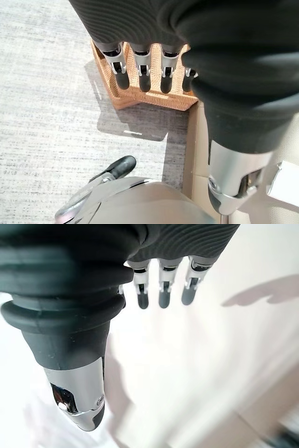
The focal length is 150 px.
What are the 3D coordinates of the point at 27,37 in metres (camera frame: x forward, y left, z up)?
(0.600, 0.524, 0.345)

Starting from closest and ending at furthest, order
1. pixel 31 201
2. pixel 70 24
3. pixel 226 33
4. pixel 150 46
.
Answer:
pixel 226 33 < pixel 150 46 < pixel 31 201 < pixel 70 24

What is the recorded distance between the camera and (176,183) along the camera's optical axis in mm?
588

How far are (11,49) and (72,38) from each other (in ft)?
0.776

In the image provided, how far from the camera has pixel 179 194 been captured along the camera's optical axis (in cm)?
17.2

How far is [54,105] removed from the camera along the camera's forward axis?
0.563 meters

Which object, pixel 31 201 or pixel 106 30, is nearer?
pixel 106 30

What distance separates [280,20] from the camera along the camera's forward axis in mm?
40

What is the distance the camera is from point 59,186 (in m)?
0.506

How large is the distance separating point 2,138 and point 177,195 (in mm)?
651

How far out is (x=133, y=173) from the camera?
0.564m

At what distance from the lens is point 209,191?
0.093 meters

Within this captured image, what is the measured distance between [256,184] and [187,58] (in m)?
0.068

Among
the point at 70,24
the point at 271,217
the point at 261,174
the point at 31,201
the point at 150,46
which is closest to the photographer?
the point at 261,174

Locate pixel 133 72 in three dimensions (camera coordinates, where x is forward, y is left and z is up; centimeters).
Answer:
(52.7, 7.0, 17.1)

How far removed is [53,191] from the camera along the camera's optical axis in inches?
19.63

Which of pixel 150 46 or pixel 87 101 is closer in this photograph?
pixel 150 46

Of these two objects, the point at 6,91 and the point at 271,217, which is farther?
the point at 6,91

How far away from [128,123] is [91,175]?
23.7 cm

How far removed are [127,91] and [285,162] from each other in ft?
1.373

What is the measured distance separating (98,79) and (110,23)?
1.976 ft

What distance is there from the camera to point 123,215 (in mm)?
136

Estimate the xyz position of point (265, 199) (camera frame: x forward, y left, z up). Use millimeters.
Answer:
(295, -232, -165)
